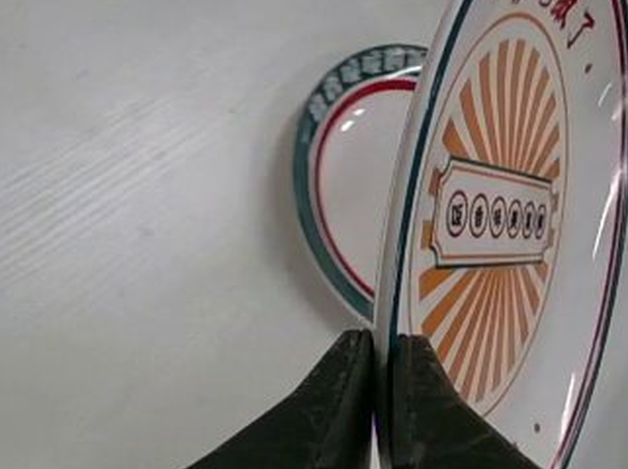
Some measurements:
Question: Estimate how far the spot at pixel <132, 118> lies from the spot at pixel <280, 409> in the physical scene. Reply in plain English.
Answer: Approximately 338 mm.

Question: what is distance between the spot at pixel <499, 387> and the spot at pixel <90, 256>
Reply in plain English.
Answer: approx 241 mm

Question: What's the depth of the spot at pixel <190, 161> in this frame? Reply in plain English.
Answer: 426 mm from the camera.

